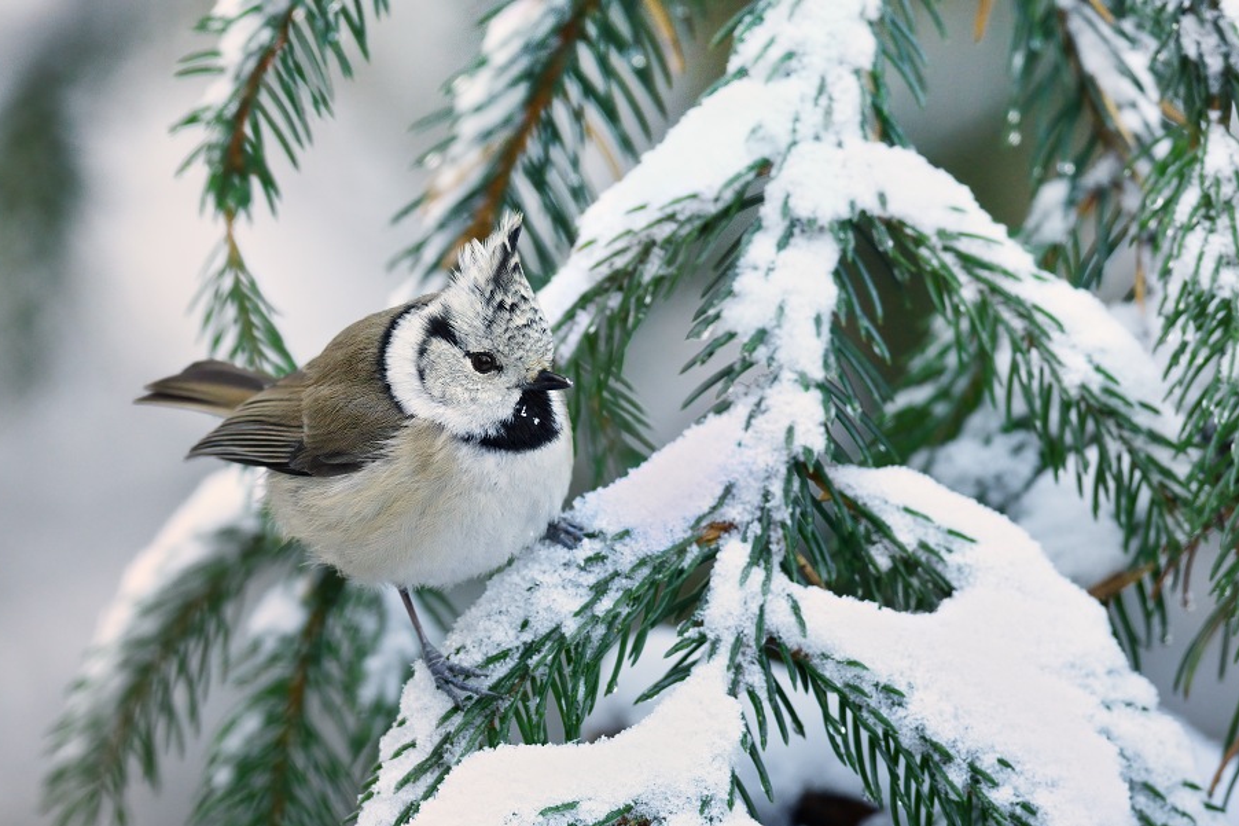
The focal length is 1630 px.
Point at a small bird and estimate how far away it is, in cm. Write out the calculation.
Location: (408, 437)
Edges: (191, 456), (570, 385)
Apparent size = √((570 − 191)² + (456 − 385)²) = 386 px
Actual size ≈ 10.7 cm
Distance = focal length × actual size / apparent size = 1630 × 10.7 / 386 = 45.2 cm
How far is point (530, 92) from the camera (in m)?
0.492
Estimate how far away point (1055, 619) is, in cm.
34.9
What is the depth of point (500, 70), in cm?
49.0
